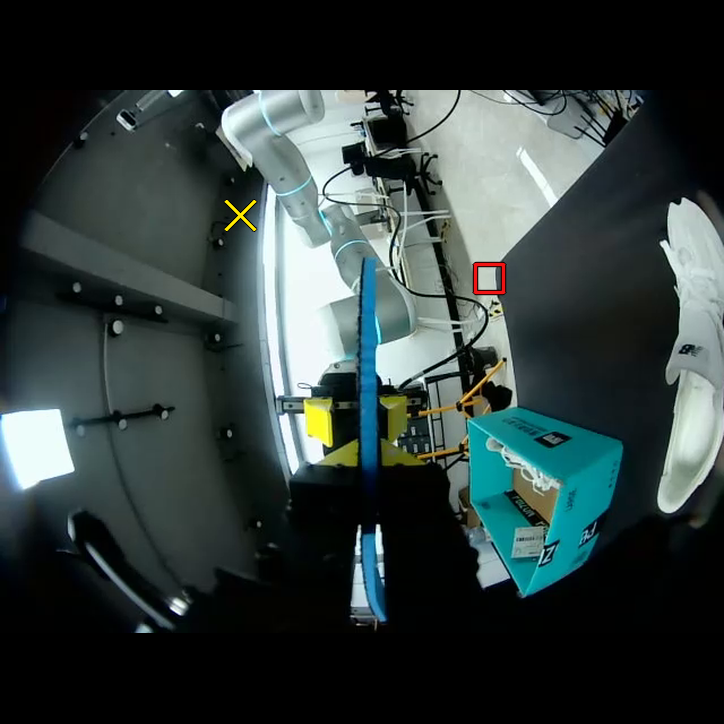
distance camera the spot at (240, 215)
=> 3.18 metres
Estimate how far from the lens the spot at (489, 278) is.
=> 1.98 metres
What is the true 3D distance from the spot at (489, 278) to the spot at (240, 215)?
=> 3.97 metres
